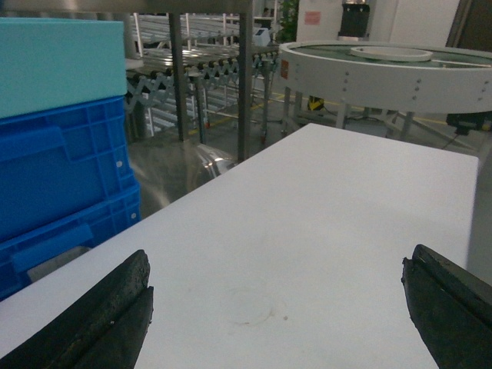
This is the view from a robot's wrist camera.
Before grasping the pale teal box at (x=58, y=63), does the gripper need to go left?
Yes.
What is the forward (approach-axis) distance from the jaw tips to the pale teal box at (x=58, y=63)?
Roughly 351 mm.
